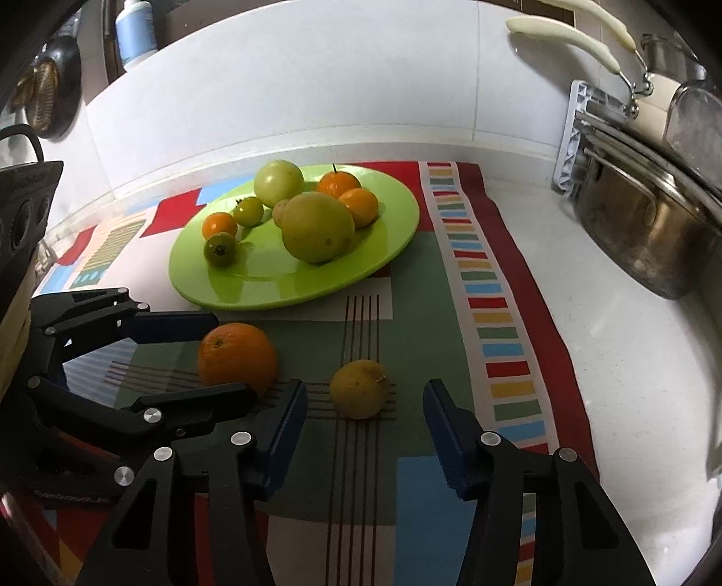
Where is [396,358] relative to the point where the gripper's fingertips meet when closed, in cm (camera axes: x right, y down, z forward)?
(1.6, -1.0, 1.7)

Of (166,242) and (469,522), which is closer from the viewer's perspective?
(469,522)

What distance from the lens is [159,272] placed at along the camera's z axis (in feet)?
0.71

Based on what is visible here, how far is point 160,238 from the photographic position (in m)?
0.26

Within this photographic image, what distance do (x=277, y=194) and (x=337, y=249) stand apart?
4.18 inches

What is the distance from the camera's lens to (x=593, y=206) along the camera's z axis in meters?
0.20

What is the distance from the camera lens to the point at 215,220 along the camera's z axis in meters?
0.20

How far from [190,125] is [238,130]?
78 millimetres

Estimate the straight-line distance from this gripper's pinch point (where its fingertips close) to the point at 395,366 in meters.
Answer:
0.02

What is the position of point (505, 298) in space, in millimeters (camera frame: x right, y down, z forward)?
(94, -8, 170)

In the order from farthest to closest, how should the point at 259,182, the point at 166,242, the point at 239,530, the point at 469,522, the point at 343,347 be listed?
the point at 166,242, the point at 259,182, the point at 343,347, the point at 469,522, the point at 239,530

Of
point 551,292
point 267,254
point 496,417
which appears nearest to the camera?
point 496,417

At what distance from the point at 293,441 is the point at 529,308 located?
162 mm

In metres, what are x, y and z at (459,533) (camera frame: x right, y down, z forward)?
(0.040, 0.095, 0.085)

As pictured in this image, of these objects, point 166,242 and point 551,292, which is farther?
point 166,242

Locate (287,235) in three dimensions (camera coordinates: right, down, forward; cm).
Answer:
(-5.0, -4.7, 16.9)

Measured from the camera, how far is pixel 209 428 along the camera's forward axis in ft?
0.30

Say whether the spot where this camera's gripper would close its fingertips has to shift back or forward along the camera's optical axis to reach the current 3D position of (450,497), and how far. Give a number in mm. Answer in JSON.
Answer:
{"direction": "back", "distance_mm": 32}

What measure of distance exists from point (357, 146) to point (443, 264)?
19.8 centimetres

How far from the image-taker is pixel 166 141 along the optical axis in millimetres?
270

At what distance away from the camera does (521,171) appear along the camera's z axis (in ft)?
0.95

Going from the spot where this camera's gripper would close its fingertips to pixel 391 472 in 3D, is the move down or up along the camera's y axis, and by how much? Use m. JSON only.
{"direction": "down", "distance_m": 0.035}

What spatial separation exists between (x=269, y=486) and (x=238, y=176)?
365mm

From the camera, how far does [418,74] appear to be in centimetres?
22.7

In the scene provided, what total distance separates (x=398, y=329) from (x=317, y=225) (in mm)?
79

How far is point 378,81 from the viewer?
0.779 ft

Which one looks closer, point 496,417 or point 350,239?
point 496,417
